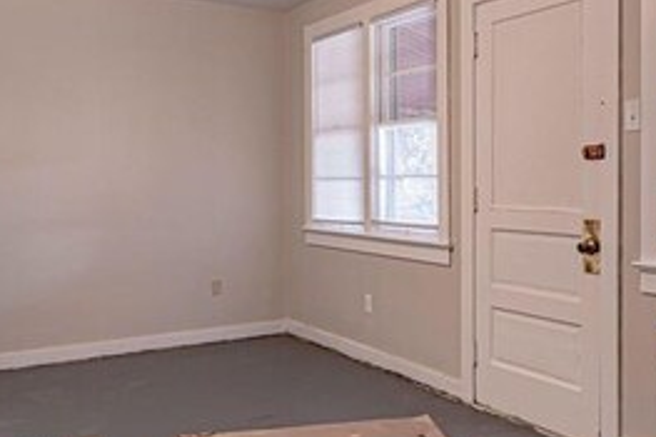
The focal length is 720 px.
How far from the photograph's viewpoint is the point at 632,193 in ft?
9.30

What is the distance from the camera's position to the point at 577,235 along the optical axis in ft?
10.2

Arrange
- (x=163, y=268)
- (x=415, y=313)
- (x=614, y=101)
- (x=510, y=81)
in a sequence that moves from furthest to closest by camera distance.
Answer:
1. (x=163, y=268)
2. (x=415, y=313)
3. (x=510, y=81)
4. (x=614, y=101)

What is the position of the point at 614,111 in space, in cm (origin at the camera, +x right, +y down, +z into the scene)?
(121, -45, 289)

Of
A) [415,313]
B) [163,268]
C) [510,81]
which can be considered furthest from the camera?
[163,268]

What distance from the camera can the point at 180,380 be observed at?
4.43 m

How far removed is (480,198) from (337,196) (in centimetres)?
156

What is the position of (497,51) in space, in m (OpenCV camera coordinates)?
(0.86, -0.84, 3.52)

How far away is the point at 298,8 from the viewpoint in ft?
17.9

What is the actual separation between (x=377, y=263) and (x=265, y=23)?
220 centimetres

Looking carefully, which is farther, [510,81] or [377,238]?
[377,238]

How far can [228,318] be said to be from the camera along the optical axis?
18.2ft

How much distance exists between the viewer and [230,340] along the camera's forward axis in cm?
547

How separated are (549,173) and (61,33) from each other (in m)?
3.36

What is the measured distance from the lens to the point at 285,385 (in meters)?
4.25

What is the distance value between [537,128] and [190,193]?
2.88 m

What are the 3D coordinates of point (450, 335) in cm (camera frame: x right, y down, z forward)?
(70, 65, 397)

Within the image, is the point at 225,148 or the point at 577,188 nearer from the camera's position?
the point at 577,188

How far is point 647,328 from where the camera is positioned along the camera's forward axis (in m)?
2.79

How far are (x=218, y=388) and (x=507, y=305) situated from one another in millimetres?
1753

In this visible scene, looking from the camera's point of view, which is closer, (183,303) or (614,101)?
(614,101)

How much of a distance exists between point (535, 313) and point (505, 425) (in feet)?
1.87

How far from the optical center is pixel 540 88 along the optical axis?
3.29m
